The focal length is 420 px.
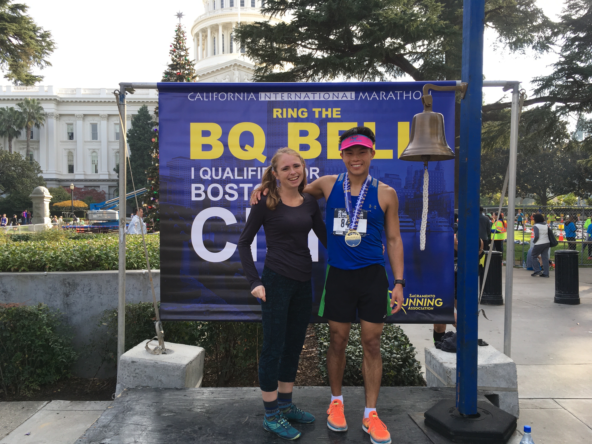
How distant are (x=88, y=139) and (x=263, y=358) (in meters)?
84.4

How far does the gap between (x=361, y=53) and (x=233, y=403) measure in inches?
505

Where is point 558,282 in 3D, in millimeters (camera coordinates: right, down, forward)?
(5277, 1213, 8500)

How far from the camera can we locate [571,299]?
8.31 metres

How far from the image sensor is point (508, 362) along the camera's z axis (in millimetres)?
3523

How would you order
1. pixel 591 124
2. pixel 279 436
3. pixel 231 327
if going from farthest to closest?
1. pixel 591 124
2. pixel 231 327
3. pixel 279 436

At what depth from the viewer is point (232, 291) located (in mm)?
3912

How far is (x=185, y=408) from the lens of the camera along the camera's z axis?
3.26m

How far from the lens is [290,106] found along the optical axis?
3.88 metres

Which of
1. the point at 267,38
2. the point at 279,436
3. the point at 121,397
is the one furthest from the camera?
the point at 267,38

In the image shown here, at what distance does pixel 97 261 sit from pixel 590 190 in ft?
135

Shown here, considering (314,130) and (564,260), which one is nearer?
(314,130)

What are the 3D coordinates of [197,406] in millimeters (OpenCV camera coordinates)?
(-765, 1440, 3289)

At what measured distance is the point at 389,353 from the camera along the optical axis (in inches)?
167

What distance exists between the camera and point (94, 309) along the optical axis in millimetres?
5020

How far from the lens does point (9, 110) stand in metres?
66.1

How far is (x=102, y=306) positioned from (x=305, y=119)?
3295 millimetres

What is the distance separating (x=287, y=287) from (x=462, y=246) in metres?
1.29

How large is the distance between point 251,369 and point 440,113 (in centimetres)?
333

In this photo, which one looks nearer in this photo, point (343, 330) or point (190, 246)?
point (343, 330)

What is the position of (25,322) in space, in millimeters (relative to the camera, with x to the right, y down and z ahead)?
(-2825, 1048, 4402)

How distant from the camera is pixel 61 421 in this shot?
382cm

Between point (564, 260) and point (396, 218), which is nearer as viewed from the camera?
point (396, 218)
